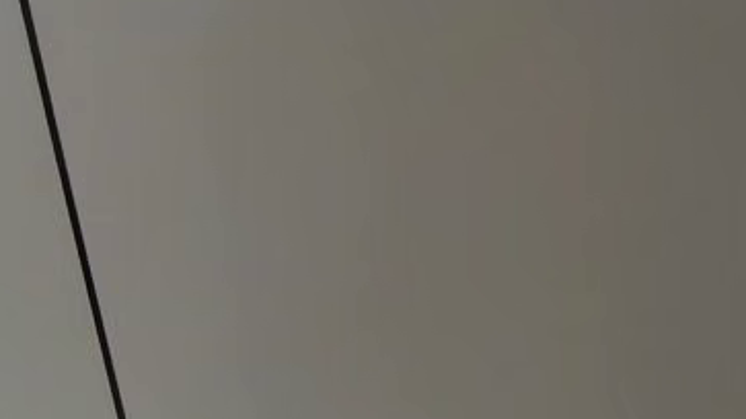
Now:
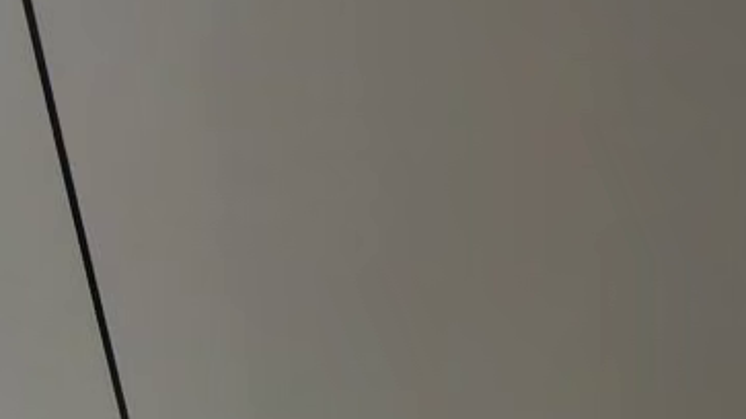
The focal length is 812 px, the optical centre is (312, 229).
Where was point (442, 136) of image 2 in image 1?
[438, 140]
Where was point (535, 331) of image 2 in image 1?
[531, 333]
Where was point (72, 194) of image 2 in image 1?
[71, 198]
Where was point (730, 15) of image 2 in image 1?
[724, 19]
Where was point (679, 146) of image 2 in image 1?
[673, 150]
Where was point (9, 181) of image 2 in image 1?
[8, 186]
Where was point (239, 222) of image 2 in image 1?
[237, 226]
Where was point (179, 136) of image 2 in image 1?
[177, 141]
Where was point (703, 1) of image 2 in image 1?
[697, 5]
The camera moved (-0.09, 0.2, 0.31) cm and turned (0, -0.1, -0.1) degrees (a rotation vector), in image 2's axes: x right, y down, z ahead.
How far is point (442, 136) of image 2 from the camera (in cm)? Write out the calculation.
In image 1: (438, 140)
Lens distortion: small
Corrected for the turn = (438, 140) rotated by (0, 0.1, 0.1) degrees = (440, 140)
Shift in y = 140 - 136 = 4 px, too small to triangulate
Depth: about 42.4 cm
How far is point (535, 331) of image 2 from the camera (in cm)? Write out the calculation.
In image 1: (531, 333)
Lens distortion: small
Corrected for the turn = (531, 333) rotated by (0, 0.1, 0.1) degrees = (532, 333)
Shift in x = 532 - 535 = -3 px, too small to triangulate
Depth: about 46.0 cm
